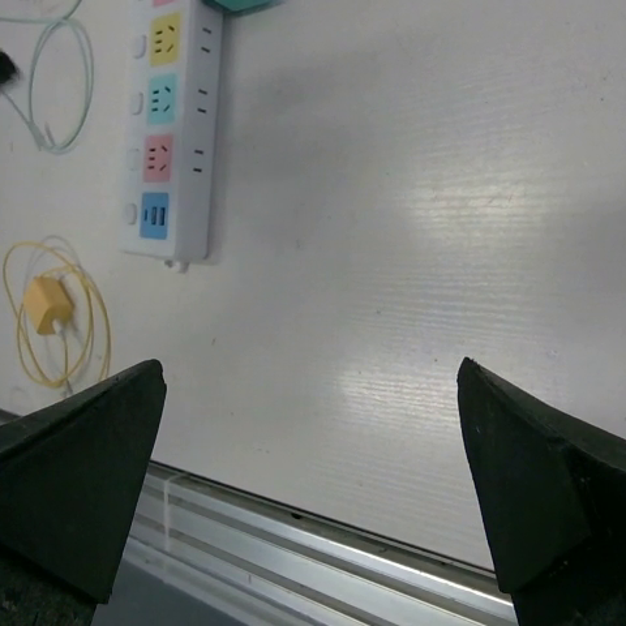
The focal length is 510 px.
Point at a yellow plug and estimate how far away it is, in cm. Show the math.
Position in the image: (47, 303)
Edge pixels: (27, 315), (66, 293)
Size in pixels = √((66 - 27)² + (315 - 293)²) = 45 px
Actual size ≈ 4.5 cm
Depth = focal length × actual size / size in pixels = 510 × 4.5 / 45 = 51.0 cm
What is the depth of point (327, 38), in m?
0.318
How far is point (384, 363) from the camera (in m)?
0.306
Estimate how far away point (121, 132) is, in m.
0.451
